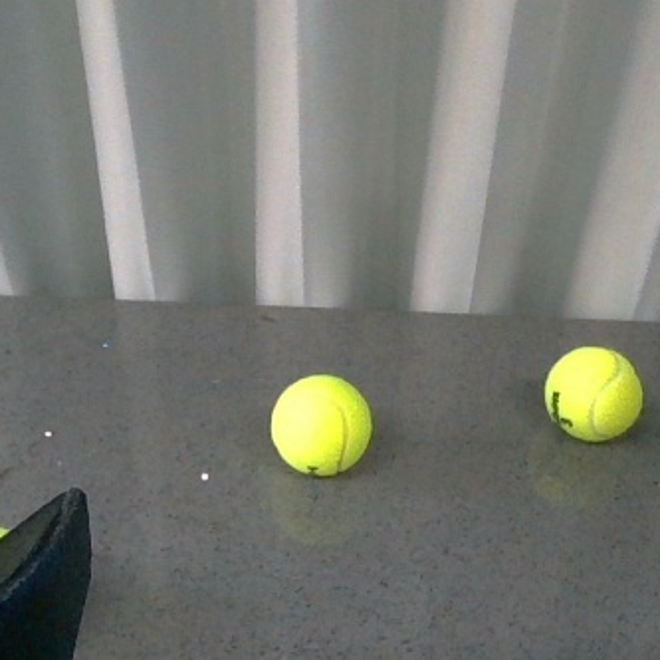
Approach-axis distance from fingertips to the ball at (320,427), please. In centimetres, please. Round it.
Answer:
34
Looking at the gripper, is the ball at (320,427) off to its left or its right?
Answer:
left
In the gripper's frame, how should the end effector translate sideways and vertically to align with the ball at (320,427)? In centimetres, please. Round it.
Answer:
left: 2, then down: 22
